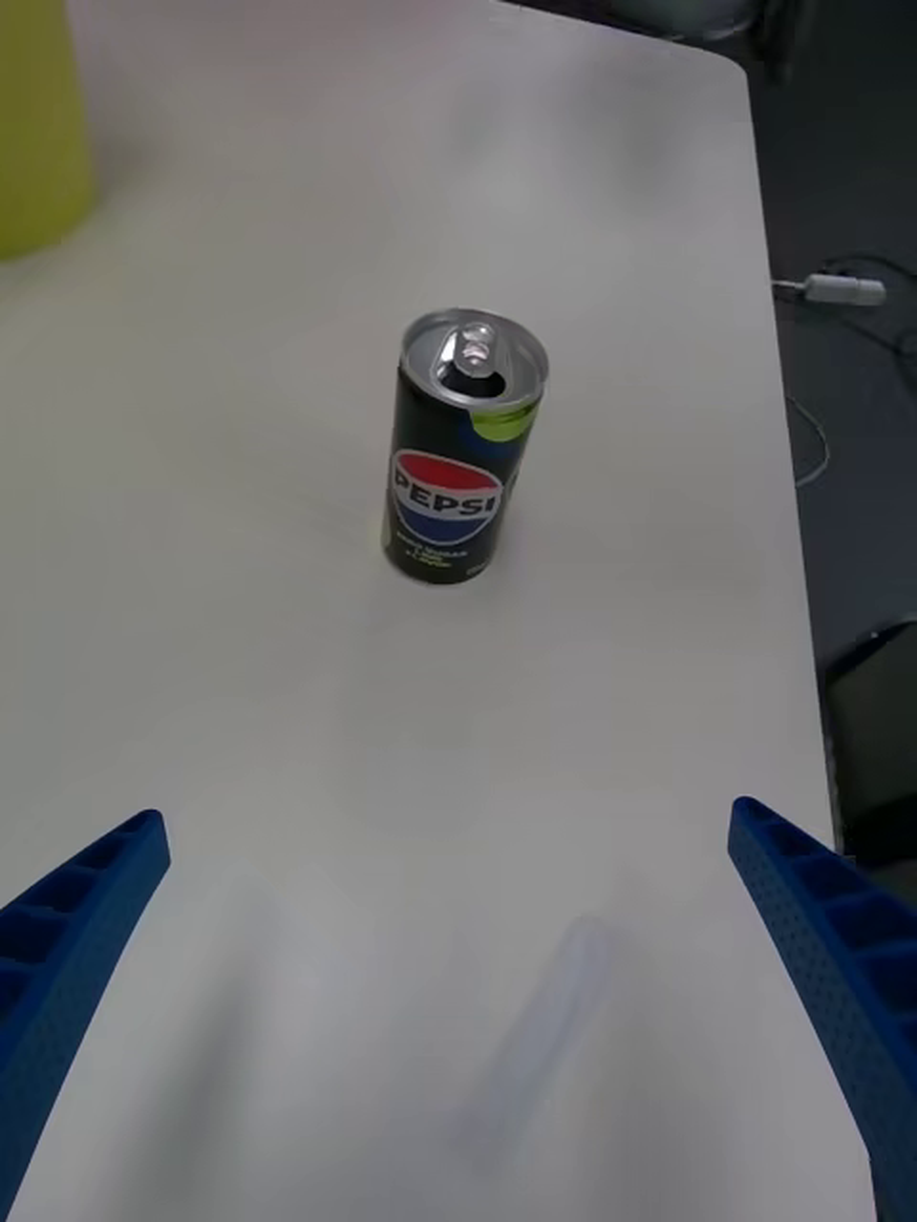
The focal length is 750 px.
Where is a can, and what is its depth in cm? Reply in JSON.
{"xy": [467, 405], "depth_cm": 24.6}
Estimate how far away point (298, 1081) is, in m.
0.221
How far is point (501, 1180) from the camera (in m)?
0.215
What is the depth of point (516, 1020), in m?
0.239
